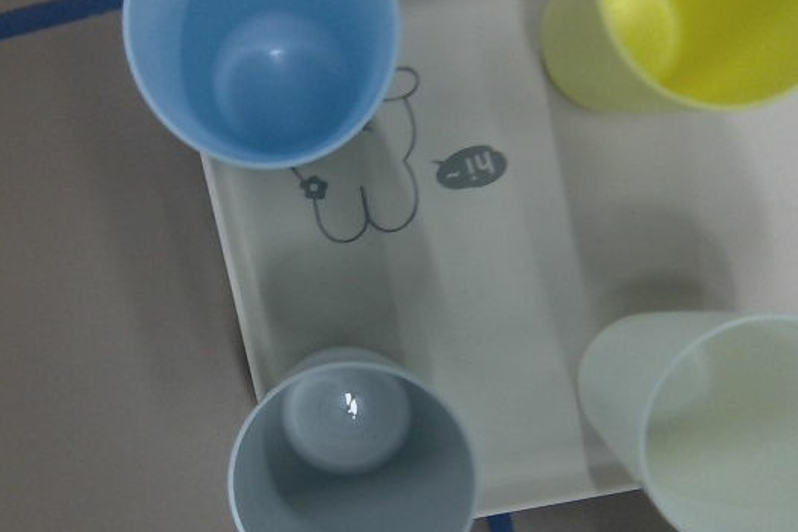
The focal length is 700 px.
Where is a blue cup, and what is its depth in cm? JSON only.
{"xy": [264, 65], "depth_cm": 26.8}
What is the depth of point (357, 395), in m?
0.289
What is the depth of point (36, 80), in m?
0.274
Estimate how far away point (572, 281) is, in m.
0.285
